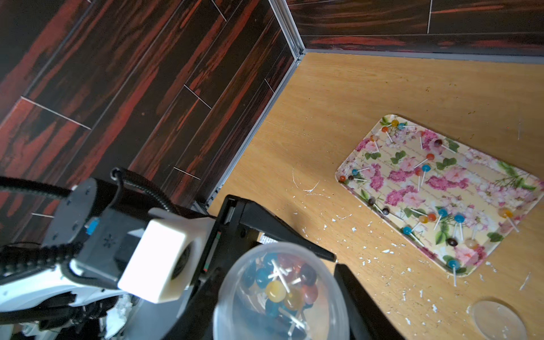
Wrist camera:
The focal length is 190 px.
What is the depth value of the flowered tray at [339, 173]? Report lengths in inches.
19.8
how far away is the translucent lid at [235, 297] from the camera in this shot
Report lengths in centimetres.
7.4
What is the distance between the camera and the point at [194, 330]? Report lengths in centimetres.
6.0
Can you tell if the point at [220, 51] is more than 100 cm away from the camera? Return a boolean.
false
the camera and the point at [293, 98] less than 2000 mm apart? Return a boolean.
true
